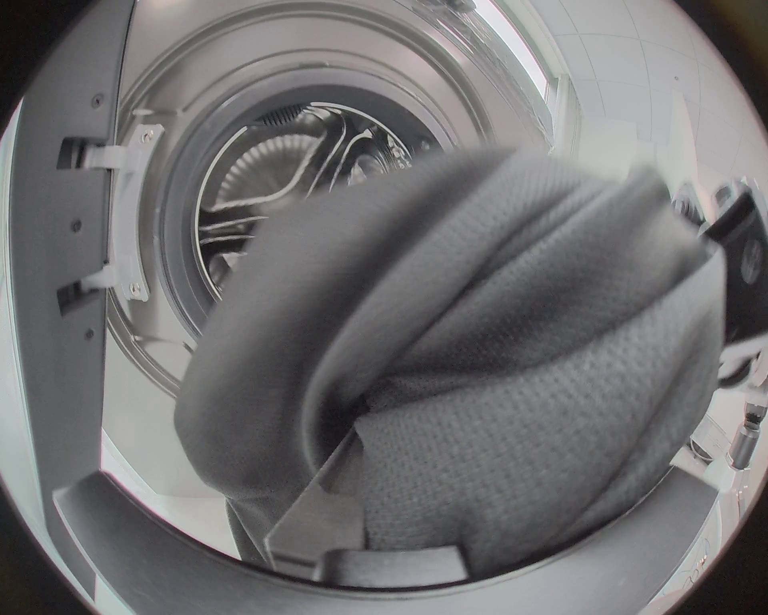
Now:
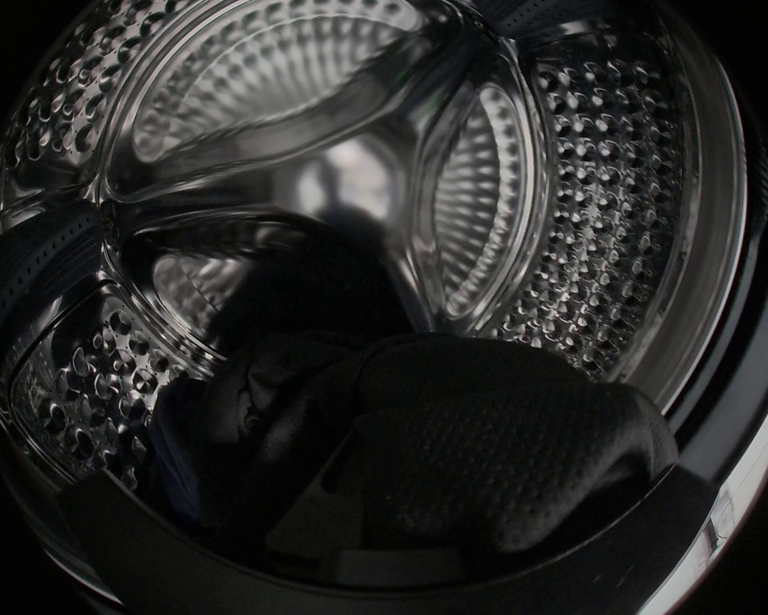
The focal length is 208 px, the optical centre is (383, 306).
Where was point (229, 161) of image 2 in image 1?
[256, 215]
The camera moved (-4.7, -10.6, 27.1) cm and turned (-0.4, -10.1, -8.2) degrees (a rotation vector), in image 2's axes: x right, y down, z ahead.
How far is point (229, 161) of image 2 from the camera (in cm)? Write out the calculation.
In image 1: (256, 215)
Lens distortion: too large to triangulate
Depth ≈ 10.4 cm
